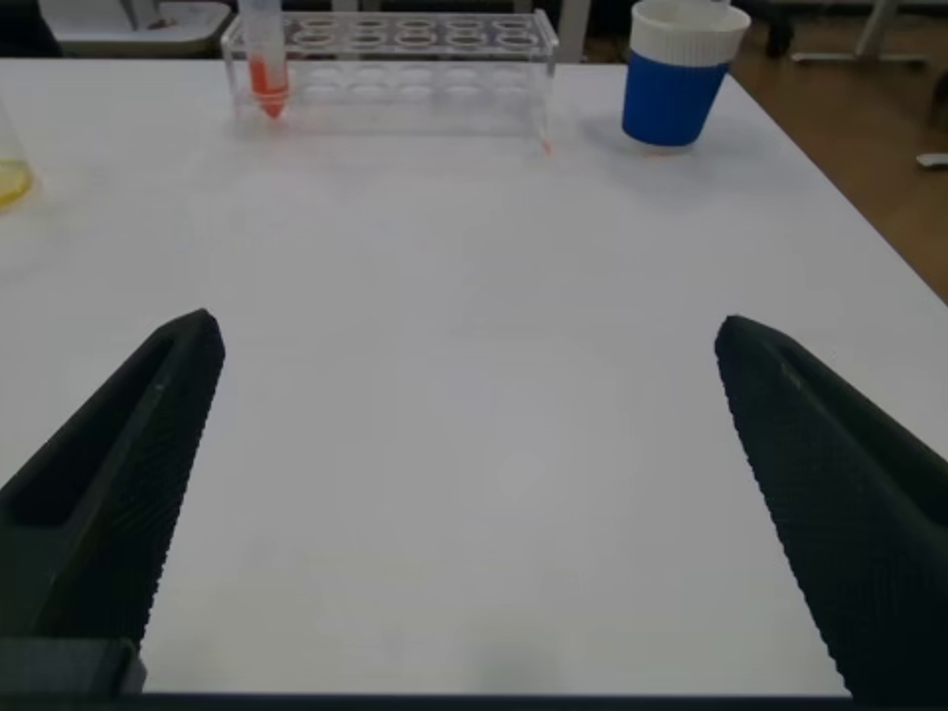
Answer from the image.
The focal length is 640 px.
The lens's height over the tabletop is 23cm.
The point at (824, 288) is 0cm above the tabletop.
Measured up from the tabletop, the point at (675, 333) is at 0cm.
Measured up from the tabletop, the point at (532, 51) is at 7cm.
